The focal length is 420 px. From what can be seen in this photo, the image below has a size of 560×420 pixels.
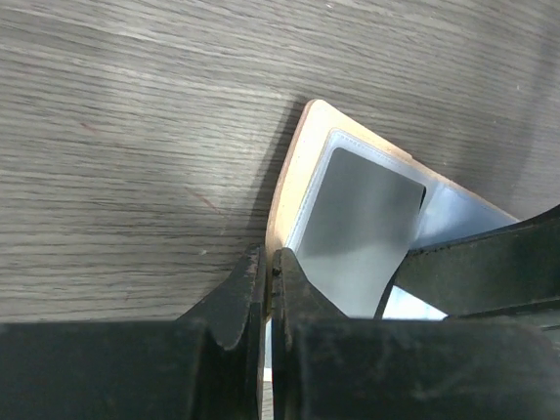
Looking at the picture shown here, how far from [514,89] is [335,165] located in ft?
0.353

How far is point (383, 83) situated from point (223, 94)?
66mm

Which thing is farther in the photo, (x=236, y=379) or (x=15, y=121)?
(x=15, y=121)

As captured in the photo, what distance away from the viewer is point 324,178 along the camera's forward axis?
15.7 centimetres

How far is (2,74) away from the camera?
108 mm

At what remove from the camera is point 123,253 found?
133 millimetres

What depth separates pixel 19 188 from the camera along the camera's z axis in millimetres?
116

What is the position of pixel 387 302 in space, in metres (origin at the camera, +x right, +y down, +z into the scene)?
(0.048, 0.041, 0.189)

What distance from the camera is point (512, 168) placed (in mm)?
214

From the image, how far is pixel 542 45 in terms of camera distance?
0.202 meters

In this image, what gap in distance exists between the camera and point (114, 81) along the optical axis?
0.396 ft

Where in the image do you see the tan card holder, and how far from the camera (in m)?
(294, 171), 0.151 m

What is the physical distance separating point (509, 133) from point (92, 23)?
18.8 cm

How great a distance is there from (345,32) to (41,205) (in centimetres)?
11.6

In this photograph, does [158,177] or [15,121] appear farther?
[158,177]

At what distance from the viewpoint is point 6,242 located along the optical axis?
117 millimetres

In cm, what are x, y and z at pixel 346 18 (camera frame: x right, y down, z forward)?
(2.4, -6.9, 15.1)

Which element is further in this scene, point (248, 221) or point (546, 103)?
point (546, 103)
